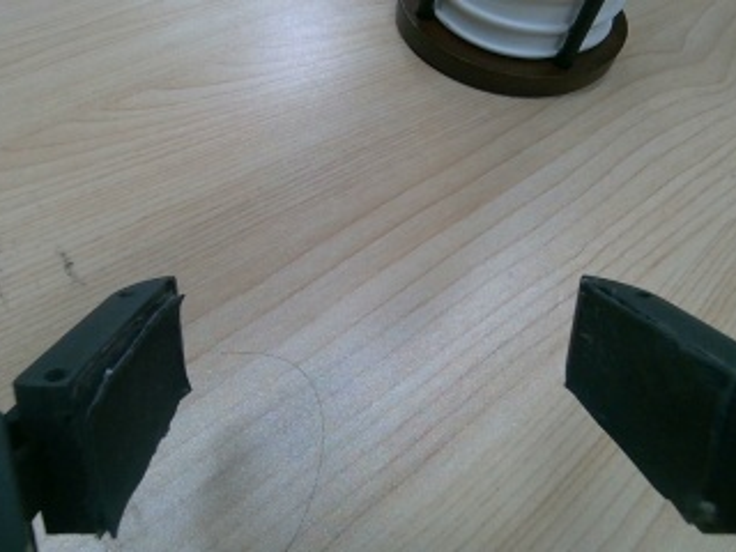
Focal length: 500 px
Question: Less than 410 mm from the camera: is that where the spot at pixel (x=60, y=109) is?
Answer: yep

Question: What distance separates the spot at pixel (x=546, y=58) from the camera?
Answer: 220 mm

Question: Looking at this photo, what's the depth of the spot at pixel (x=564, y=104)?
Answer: 224 mm

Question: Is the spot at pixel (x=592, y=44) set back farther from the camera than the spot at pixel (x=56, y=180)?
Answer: yep

